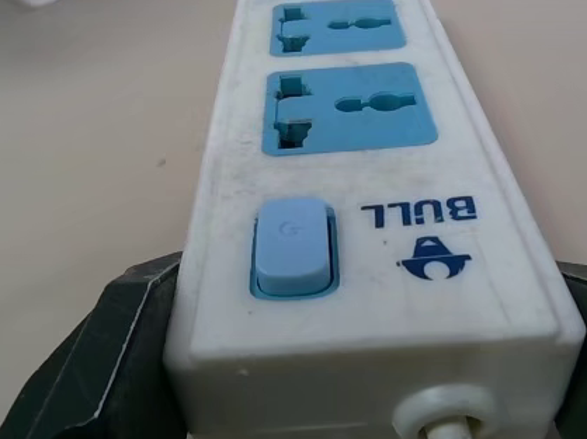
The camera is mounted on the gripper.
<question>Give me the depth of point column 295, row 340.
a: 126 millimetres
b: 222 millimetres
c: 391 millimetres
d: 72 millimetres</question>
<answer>d</answer>
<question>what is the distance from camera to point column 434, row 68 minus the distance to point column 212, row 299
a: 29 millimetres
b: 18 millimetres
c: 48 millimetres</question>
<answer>c</answer>
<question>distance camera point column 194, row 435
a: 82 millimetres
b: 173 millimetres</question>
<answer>a</answer>
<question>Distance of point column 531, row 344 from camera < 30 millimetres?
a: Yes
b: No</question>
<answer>b</answer>
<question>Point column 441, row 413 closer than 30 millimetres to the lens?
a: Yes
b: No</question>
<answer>b</answer>
